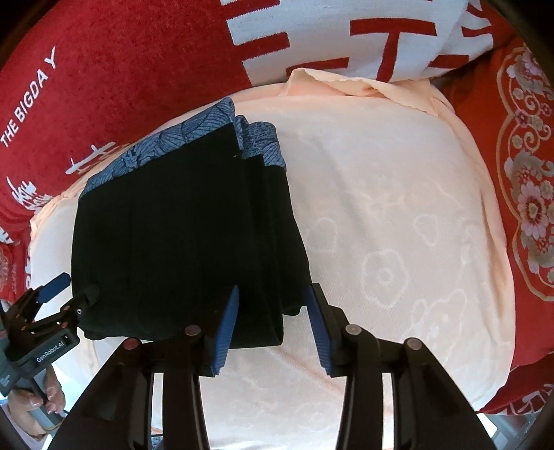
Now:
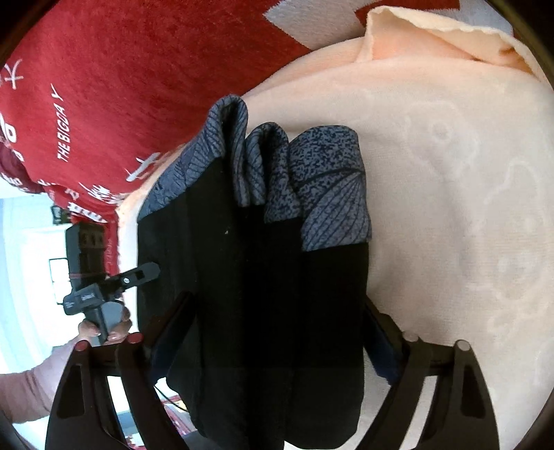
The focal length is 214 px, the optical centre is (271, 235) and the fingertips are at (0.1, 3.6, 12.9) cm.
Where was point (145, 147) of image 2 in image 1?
[106, 134]
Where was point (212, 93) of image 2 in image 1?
[184, 99]
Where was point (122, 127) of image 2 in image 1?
[98, 108]
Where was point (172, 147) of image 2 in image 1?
[127, 140]
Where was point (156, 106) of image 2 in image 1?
[140, 97]
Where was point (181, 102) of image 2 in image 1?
[159, 100]
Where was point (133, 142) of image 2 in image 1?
[98, 126]
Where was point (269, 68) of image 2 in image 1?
[225, 91]
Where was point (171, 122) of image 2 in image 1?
[142, 114]
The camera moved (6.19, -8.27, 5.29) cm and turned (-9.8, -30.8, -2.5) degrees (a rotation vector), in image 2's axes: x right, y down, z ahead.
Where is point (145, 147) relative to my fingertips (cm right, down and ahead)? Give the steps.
Same point in image 1: (106, 134)
Lens distortion: too large to triangulate
Depth ≈ 21.6 cm
Right of the camera ≈ -15.6 cm
Down from the camera ≈ -10.8 cm
From the fingertips = (right, down, depth) - fingertips = (-15.6, -10.8, 21.6) - (0.1, 3.6, 12.9) = (-15.7, -14.4, 8.7) cm
Between the fingers? no
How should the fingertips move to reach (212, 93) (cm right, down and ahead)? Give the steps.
Same point in image 1: (184, 99)
Lens distortion: too large to triangulate
Depth ≈ 14.2 cm
Right of the camera ≈ -4.9 cm
Down from the camera ≈ -11.6 cm
From the fingertips = (right, down, depth) - fingertips = (-4.9, -11.6, 14.2) - (0.1, 3.6, 12.9) = (-5.0, -15.2, 1.3) cm
Between the fingers? no
